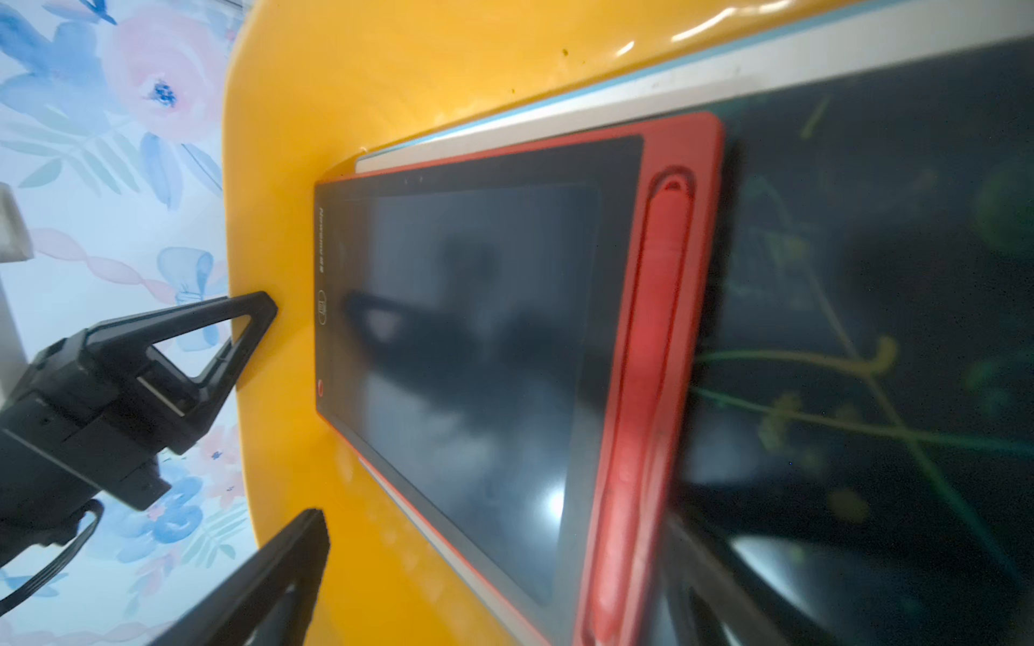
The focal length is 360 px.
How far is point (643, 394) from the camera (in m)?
0.087
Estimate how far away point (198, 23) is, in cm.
51.2
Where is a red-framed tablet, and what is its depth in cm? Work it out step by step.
Position in the image: (511, 270)
Opposite edges: (511, 607), (519, 145)
Apparent span = √((519 − 511)² + (607 − 145)²) = 462 px
Physical span ≈ 14.5 cm
Depth = focal length × physical span / apparent span = 360 × 14.5 / 462 = 11.3 cm
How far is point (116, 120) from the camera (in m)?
0.478
